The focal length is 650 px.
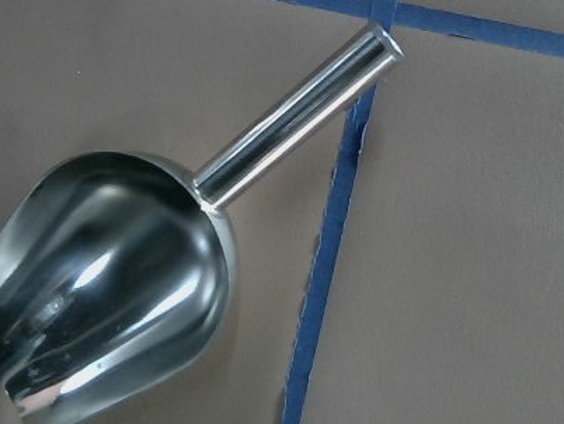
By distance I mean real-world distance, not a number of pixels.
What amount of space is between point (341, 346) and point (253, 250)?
0.059 metres

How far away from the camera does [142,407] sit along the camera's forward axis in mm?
312

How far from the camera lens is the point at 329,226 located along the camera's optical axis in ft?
0.972

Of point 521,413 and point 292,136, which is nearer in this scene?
point 292,136

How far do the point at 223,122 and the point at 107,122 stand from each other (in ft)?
0.182

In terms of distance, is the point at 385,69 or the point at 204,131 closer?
the point at 385,69

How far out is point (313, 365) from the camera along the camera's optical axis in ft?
0.991

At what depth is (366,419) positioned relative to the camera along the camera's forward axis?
301 mm

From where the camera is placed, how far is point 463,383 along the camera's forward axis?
295 millimetres

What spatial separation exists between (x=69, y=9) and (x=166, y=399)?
189 millimetres

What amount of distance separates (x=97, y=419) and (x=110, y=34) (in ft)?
0.596

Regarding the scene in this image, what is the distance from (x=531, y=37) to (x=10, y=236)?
9.52 inches

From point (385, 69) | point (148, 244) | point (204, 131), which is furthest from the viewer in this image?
point (204, 131)

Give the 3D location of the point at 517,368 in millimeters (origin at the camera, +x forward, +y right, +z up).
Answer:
(292, 104, -69)

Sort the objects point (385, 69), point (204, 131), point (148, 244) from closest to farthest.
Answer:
point (385, 69)
point (148, 244)
point (204, 131)

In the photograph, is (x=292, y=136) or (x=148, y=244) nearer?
(x=292, y=136)

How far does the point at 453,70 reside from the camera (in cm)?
28.5

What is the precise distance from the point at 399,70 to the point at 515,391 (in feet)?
0.497

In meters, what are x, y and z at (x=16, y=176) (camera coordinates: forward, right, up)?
(0.311, -0.127, 0.017)

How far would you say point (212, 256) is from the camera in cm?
27.5

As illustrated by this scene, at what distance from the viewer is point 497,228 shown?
0.288 metres

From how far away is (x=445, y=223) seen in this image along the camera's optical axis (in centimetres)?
29.1

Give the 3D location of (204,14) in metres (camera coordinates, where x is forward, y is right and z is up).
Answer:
(0.295, -0.036, 0.091)
